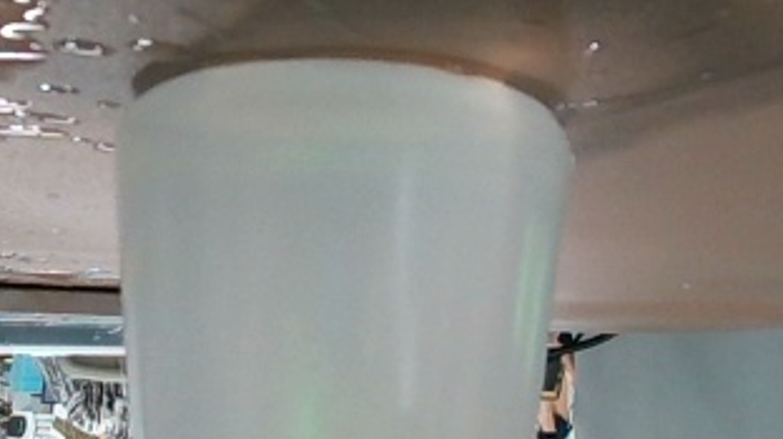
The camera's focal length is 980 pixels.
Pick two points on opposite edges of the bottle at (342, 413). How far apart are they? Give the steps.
Real size ≈ 5.6 cm
Opposite edges: (131, 413), (530, 413)
Size in the image = 530 − 131 = 399 px
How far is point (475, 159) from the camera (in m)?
0.128
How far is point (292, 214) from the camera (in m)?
0.122
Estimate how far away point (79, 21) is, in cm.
11.5
